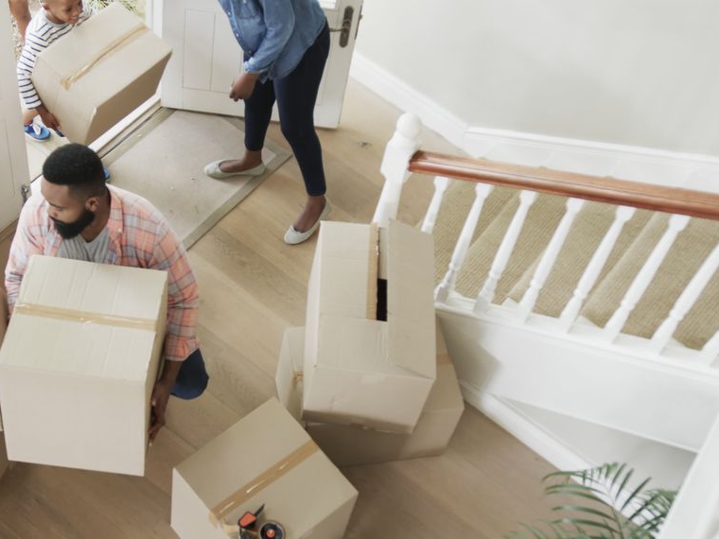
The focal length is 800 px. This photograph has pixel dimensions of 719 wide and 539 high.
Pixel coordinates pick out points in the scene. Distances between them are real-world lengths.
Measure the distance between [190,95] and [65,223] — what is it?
1.73 m

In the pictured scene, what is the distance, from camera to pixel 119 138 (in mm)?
3335

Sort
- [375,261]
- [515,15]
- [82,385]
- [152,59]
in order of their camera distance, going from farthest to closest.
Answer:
1. [515,15]
2. [152,59]
3. [375,261]
4. [82,385]

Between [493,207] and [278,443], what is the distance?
148cm

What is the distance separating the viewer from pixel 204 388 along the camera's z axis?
237cm

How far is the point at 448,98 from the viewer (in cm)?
367

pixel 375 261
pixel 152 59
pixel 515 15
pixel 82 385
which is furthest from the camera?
pixel 515 15

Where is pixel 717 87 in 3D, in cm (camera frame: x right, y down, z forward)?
(127, -65, 295)

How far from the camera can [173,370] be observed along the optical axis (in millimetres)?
2110

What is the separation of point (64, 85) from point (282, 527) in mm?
1615

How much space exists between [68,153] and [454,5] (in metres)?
2.12

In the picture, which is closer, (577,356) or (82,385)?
(82,385)

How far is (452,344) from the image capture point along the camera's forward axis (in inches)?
107

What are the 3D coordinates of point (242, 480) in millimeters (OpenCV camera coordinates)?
(-305, 552, 2077)

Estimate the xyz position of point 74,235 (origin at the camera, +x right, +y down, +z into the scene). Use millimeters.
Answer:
(-690, -81, 1899)

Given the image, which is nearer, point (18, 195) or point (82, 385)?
point (82, 385)

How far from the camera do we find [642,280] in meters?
2.28

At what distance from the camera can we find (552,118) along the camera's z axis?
338cm

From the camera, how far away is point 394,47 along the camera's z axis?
370 centimetres

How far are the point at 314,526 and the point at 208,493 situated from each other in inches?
11.2

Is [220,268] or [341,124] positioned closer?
[220,268]

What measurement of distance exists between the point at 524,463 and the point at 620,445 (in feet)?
1.23

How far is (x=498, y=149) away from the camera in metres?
3.56
